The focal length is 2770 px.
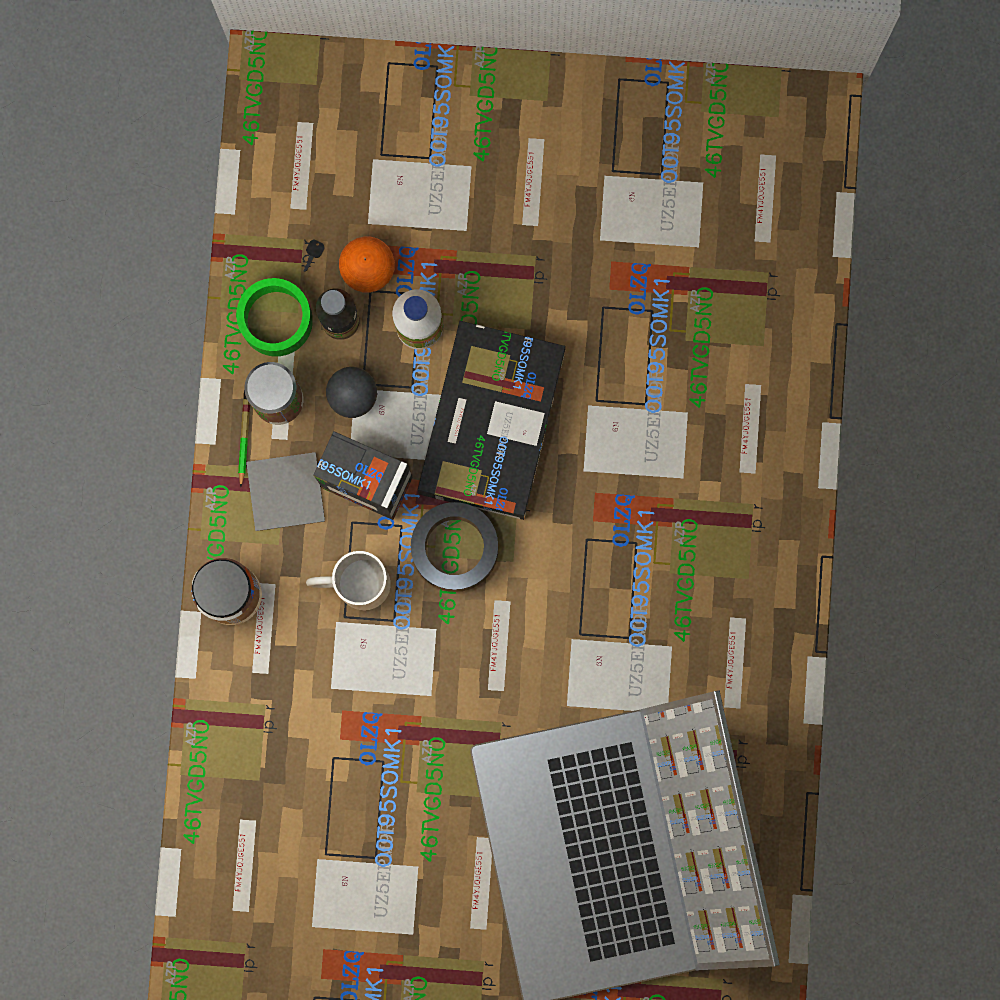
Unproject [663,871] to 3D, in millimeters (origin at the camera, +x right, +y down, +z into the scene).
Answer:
(210, 477, 3557)

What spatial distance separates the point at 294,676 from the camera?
359.8 cm

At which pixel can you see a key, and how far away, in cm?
[313,252], 365.1 cm

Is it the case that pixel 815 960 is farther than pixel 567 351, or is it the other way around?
pixel 815 960

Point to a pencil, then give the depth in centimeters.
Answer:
(244, 439), 362.1 centimeters

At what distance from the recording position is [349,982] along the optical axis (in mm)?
3558

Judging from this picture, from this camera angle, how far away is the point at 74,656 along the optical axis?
4489mm

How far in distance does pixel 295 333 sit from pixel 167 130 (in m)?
1.093

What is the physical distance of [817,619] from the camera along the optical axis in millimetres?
3600

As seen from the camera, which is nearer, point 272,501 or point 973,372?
point 272,501

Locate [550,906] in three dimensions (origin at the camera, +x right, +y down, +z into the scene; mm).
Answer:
(65, 521, 3554)

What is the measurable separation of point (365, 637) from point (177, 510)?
3.239ft

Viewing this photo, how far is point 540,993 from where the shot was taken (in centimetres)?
354.3

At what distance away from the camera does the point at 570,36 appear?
359.7 cm

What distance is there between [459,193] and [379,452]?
409mm

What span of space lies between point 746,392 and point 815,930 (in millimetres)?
1170

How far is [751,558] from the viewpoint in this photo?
11.839ft

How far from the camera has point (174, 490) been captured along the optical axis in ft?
14.812
